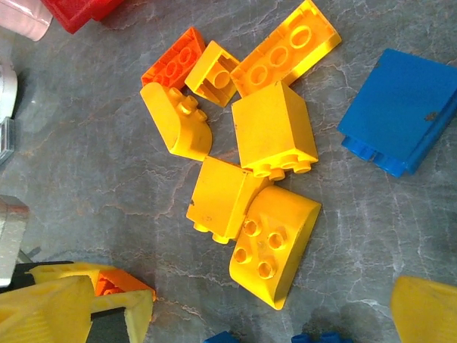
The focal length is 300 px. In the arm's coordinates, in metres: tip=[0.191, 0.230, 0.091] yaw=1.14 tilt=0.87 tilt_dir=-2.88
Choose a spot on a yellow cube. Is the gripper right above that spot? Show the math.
Yellow cube: pixel (273, 128)
Spot straight below the gripper: (330, 267)
Error right in the picture ≈ -0.014 m
Error up in the picture ≈ 0.069 m
Picture right, in the arm's axes = (cos(yaw), sin(yaw)) = (cos(1.14), sin(1.14)) = (0.418, 0.909)
Picture up, in the arm's axes = (-sin(yaw), cos(yaw)) = (-0.909, 0.418)
Move = error right * picture right + error up * picture up = -0.014 * (0.418, 0.909) + 0.069 * (-0.909, 0.418) = (-0.069, 0.016) m
Goal = tip + move = (0.191, 0.230) + (-0.069, 0.016) = (0.122, 0.246) m
Distance to move = sqrt((-0.069)^2 + 0.016^2) = 0.071 m
Lined up (within 0.02 m)? 0.071 >= 0.02, so no
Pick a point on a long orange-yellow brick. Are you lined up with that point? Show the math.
Long orange-yellow brick: pixel (284, 49)
Spot straight below the gripper: (330, 267)
Error right in the picture ≈ -0.016 m
Error up in the picture ≈ 0.124 m
Picture right, in the arm's axes = (cos(yaw), sin(yaw)) = (cos(1.14), sin(1.14)) = (0.418, 0.909)
Picture up, in the arm's axes = (-sin(yaw), cos(yaw)) = (-0.909, 0.418)
Move = error right * picture right + error up * picture up = -0.016 * (0.418, 0.909) + 0.124 * (-0.909, 0.418) = (-0.119, 0.037) m
Goal = tip + move = (0.191, 0.230) + (-0.119, 0.037) = (0.072, 0.267) m
Distance to move = sqrt((-0.119)^2 + 0.037^2) = 0.125 m
Lined up (within 0.02 m)? 0.125 >= 0.02, so no
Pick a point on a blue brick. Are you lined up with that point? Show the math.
Blue brick: pixel (402, 110)
Spot straight below the gripper: (330, 267)
Error right in the picture ≈ 0.043 m
Error up in the picture ≈ 0.065 m
Picture right, in the arm's axes = (cos(yaw), sin(yaw)) = (cos(1.14), sin(1.14)) = (0.418, 0.909)
Picture up, in the arm's axes = (-sin(yaw), cos(yaw)) = (-0.909, 0.418)
Move = error right * picture right + error up * picture up = 0.043 * (0.418, 0.909) + 0.065 * (-0.909, 0.418) = (-0.041, 0.066) m
Goal = tip + move = (0.191, 0.230) + (-0.041, 0.066) = (0.150, 0.296) m
Distance to move = sqrt((-0.041)^2 + 0.066^2) = 0.078 m
Lined up (within 0.02 m)? 0.078 >= 0.02, so no
